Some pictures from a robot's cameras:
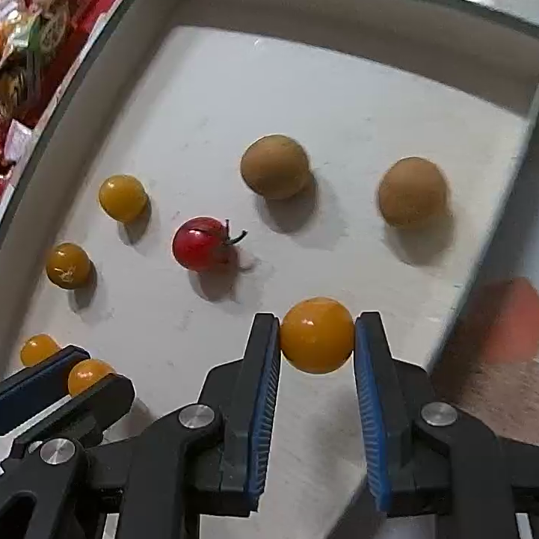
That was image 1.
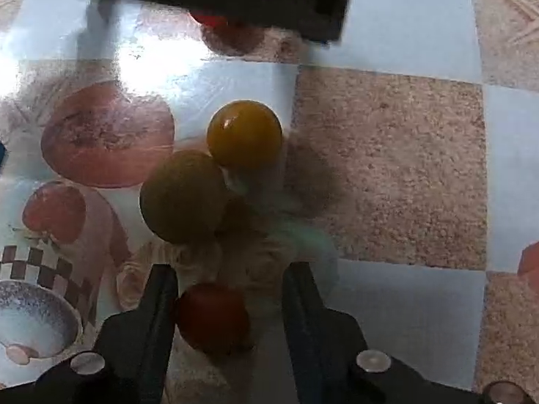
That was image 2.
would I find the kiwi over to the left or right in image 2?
left
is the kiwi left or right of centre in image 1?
right
